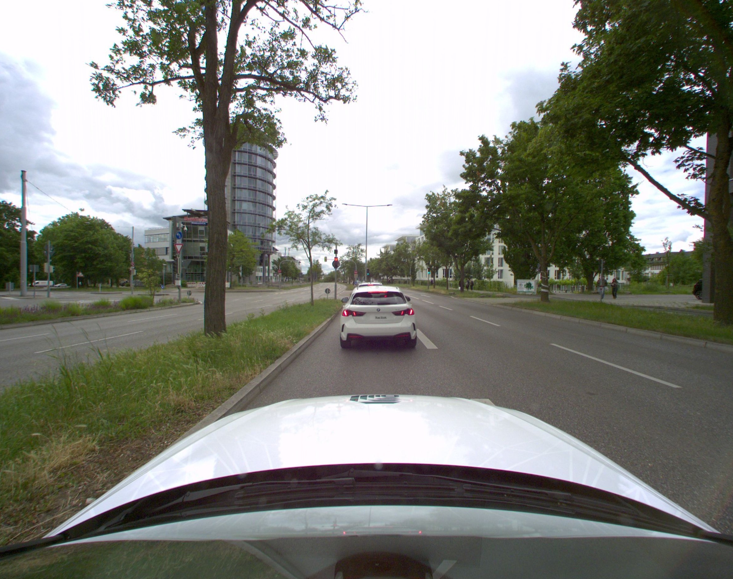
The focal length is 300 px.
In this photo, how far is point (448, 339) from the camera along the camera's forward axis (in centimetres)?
791

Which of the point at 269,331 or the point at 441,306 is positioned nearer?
the point at 269,331

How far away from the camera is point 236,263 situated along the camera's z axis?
54.8 m

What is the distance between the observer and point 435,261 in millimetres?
45251

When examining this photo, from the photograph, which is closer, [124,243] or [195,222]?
[124,243]

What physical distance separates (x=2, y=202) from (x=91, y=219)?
27.7m

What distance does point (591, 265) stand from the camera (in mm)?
29578

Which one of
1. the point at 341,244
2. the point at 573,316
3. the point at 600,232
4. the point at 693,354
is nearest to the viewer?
the point at 693,354

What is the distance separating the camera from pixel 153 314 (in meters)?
16.5

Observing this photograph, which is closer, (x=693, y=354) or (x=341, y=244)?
(x=693, y=354)

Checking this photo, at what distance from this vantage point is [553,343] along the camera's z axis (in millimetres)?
7178

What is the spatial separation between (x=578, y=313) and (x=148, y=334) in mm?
15304

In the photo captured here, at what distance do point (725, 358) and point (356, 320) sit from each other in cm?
717

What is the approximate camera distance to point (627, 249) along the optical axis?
27.8 metres

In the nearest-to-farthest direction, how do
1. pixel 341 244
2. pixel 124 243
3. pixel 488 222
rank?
pixel 341 244
pixel 488 222
pixel 124 243

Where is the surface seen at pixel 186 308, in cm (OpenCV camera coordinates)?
(-1201, 125, 2025)

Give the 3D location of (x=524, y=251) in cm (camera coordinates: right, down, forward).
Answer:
(1601, -386, 3010)

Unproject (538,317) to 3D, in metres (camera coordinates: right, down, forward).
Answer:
(7.03, 1.13, 12.21)

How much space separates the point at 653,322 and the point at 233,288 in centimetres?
5300

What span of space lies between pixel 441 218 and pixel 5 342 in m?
30.5

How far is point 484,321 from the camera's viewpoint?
11275 millimetres

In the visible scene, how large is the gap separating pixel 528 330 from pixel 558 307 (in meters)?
5.85

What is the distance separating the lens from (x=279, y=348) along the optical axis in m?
6.05
